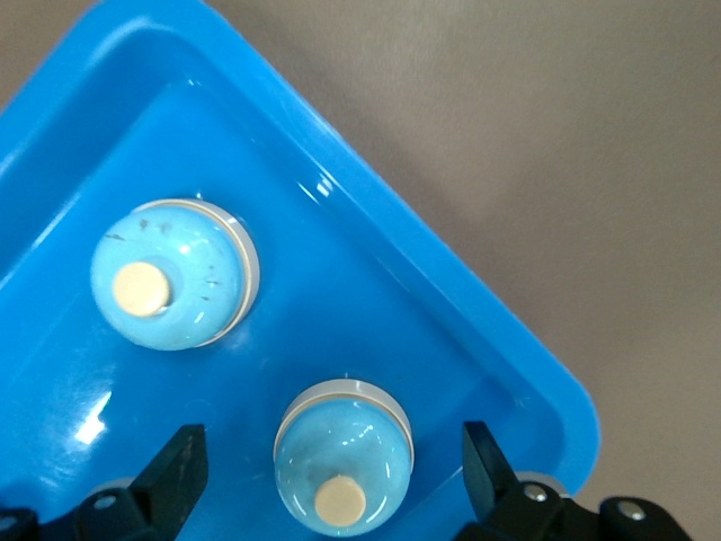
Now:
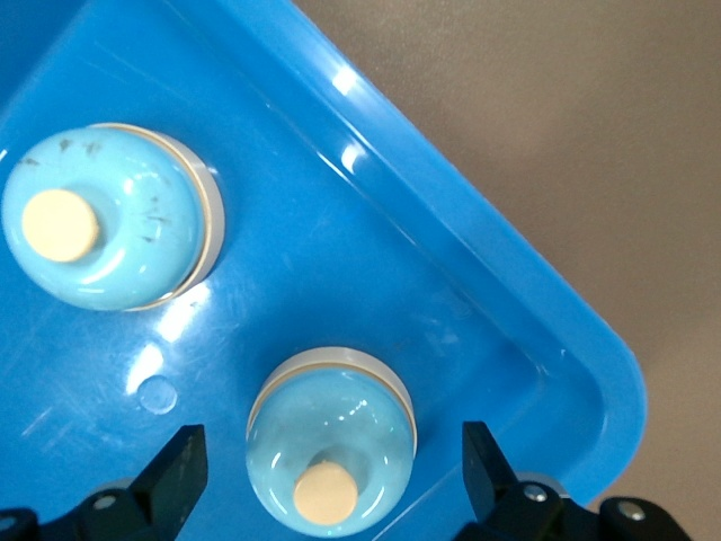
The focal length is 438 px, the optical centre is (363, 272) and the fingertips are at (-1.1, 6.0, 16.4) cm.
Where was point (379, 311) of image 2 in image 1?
[384, 350]
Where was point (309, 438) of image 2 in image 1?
[327, 456]
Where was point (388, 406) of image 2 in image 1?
[390, 430]
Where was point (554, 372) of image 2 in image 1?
[525, 403]
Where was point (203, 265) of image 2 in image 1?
[244, 312]
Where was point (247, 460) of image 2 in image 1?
[275, 472]
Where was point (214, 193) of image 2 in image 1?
[253, 253]
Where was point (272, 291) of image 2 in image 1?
[296, 332]
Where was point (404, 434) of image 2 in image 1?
[403, 453]
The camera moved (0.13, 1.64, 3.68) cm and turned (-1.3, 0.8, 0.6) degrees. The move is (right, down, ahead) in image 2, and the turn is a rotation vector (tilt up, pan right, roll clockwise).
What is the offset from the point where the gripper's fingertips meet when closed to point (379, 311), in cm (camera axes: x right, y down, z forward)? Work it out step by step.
In image 1: (384, 350)
Lens distortion: small
Without the rotation = (384, 350) rotated by (1.3, -0.8, -0.6) degrees = (379, 340)
Disparity in y = 340 - 311 = 29 px
Pixels from centre = 340 - 272 = 68 px
Depth = (focal length * move down - pixels from centre * move ahead) / disparity = (438 * 1.64 - 68 * 3.68) / 29 = (718.32 - 250.24) / 29 = 468.08 / 29 = 16.1 cm
Right of the camera = (x - centre x) * depth / focal length = (379 - 363) * 16.1 / 438 = 0.6 cm
Down from the camera = (y - centre y) * depth / focal length = (311 - 272) * 16.1 / 438 = 1.4 cm
Offset = (right, down, depth) - fingertips = (0.6, 1.4, 16.1) - (-1.1, 6.0, 16.4) = (1.7, -4.6, -0.3) cm
If I closed now, would that point be between the fingertips? no
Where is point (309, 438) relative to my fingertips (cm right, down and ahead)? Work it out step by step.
In image 1: (327, 456)
Lens distortion: small
Without the rotation = (327, 456) rotated by (1.3, -0.8, -0.6) degrees = (323, 445)
Disparity in x = 323 - 309 = 14 px
Pixels from centre = 323 - 363 = -40 px
Depth = (focal length * move right - pixels from centre * move ahead) / disparity = (438 * 0.13 - (-40) * 3.68) / 14 = (56.94 - (-147.2)) / 14 = 204.14 / 14 = 14.6 cm
Right of the camera = (x - centre x) * depth / focal length = (309 - 363) * 14.6 / 438 = -1.8 cm
Down from the camera = (y - centre y) * depth / focal length = (438 - 272) * 14.6 / 438 = 5.5 cm
Offset = (right, down, depth) - fingertips = (-1.8, 5.5, 14.6) - (-1.1, 6.0, 16.4) = (-0.7, -0.5, -1.8) cm
If I closed now, would that point be between the fingertips? yes
